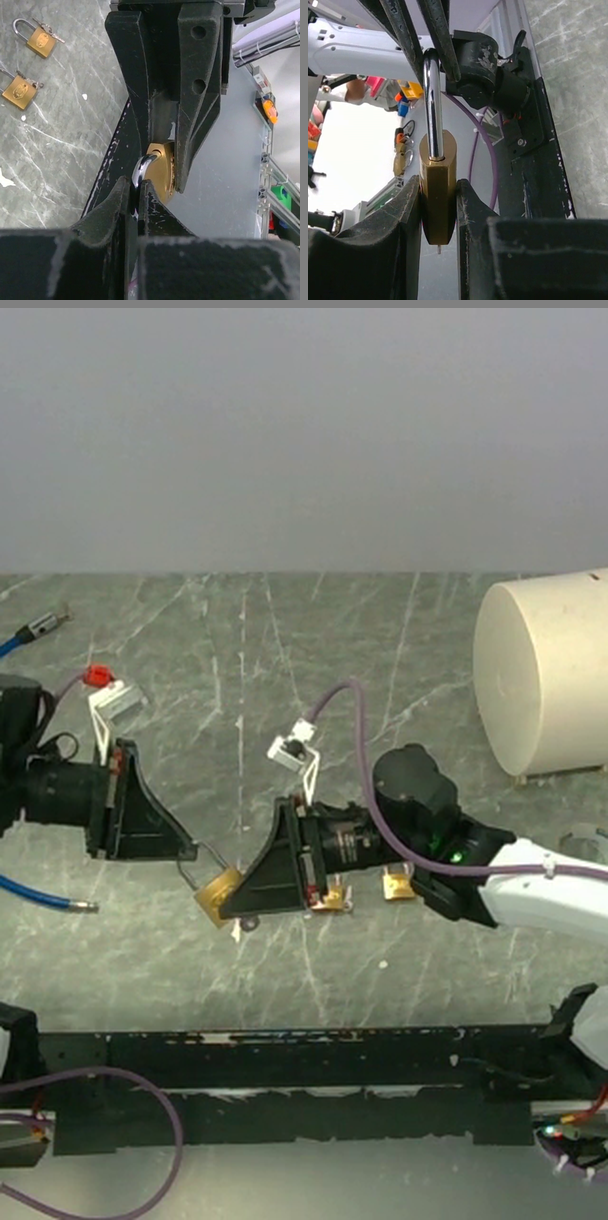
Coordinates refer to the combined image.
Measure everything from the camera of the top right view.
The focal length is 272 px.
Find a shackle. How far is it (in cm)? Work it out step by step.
Location: (433, 94)
Endpoints: (429, 49), (436, 160)
Size in the image = √((436 − 429)² + (160 − 49)²) = 111 px
True size ≈ 4.5 cm
Depth = focal length × true size / size in the image = 272 × 4.5 / 111 = 11.0 cm
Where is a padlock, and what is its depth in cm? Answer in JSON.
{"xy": [436, 162], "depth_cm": 11.1}
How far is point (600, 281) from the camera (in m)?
0.03
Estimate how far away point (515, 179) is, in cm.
40.5
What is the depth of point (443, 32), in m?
0.10
